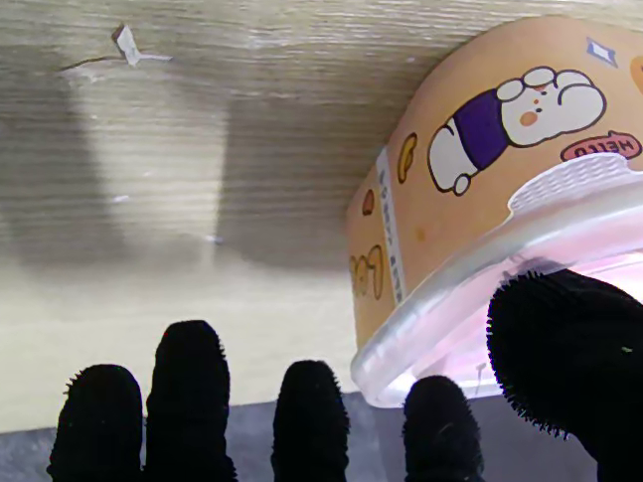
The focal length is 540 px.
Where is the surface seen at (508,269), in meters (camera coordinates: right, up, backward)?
(0.035, -0.006, -0.102)

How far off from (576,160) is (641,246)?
2.0cm

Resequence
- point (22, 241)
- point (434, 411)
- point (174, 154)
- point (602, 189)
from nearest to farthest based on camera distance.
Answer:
1. point (602, 189)
2. point (434, 411)
3. point (174, 154)
4. point (22, 241)

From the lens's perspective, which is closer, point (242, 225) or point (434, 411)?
point (434, 411)

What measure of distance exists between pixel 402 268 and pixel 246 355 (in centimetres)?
18.8

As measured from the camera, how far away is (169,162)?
0.477ft

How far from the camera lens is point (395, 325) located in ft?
0.381

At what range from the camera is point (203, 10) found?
0.108m

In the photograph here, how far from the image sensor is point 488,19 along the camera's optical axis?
0.397 ft

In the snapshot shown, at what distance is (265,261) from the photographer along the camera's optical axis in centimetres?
20.2

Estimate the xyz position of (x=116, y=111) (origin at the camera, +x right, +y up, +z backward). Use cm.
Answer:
(-4.7, 2.9, -12.7)

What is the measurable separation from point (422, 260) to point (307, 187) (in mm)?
56

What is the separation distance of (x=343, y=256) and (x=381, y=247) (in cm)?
6.6

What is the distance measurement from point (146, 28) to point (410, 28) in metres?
0.054

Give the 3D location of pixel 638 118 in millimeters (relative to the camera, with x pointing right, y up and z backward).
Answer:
(62, 24, -107)

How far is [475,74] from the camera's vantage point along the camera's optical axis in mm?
121

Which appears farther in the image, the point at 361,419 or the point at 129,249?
the point at 361,419

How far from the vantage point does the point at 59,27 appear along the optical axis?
0.107 meters

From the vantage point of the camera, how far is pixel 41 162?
138 millimetres

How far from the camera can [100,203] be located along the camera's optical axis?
0.513 feet

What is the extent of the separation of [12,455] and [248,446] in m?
0.156

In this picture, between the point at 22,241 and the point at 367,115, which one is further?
the point at 22,241

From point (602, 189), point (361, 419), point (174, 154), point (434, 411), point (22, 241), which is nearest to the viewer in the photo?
point (602, 189)
